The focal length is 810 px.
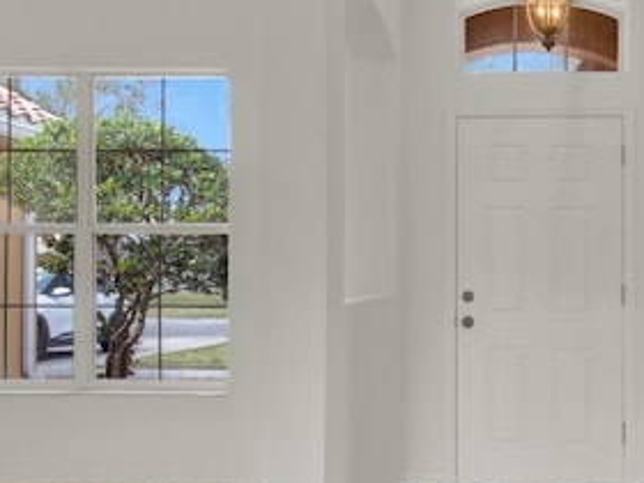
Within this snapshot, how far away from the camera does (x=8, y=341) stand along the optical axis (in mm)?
5134

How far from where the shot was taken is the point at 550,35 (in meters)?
3.43

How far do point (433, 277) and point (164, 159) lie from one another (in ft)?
5.67

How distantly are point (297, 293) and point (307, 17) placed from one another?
940 millimetres

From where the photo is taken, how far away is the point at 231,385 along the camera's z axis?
4671 millimetres

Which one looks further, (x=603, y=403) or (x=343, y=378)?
(x=603, y=403)

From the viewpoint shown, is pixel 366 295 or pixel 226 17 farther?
pixel 226 17

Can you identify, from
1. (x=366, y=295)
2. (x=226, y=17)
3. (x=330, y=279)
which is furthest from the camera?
(x=226, y=17)

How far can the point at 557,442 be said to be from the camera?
14.1ft

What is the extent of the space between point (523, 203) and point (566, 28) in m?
1.04

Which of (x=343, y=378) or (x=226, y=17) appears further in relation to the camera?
(x=226, y=17)

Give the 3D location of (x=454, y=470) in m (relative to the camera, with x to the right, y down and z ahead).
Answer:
(0.74, 1.27, 4.40)

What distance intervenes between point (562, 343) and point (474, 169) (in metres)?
1.09

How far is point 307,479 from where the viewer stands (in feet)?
9.11

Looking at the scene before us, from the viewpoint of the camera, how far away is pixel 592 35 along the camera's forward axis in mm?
4465

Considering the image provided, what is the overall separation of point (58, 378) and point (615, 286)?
10.7 ft

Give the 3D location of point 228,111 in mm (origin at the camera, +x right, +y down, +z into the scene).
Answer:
(-512, -750, 4897)

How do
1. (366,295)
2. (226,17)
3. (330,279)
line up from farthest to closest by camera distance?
1. (226,17)
2. (366,295)
3. (330,279)

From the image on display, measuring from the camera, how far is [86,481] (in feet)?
15.9

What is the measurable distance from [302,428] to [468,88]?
7.99 feet

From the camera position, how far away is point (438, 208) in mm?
4484

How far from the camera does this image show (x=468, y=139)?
4.48 m

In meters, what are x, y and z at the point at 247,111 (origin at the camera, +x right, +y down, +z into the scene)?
(-0.39, -0.72, 4.67)
